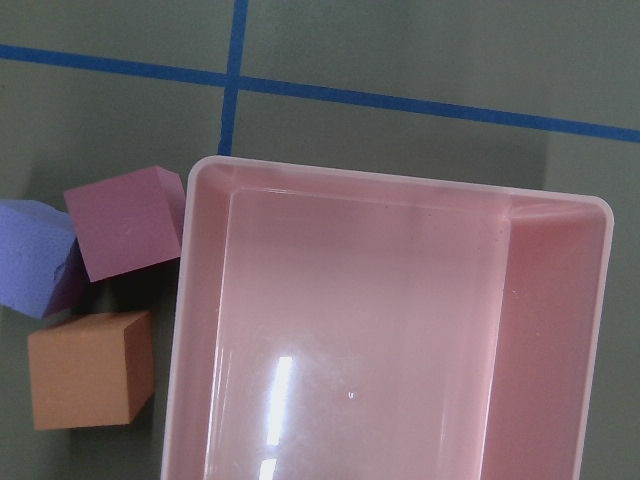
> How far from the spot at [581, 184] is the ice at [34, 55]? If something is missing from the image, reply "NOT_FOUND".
NOT_FOUND
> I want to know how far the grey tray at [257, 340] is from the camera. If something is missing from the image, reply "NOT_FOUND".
NOT_FOUND
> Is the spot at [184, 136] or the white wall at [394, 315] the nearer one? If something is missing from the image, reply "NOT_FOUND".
NOT_FOUND
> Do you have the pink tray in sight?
yes
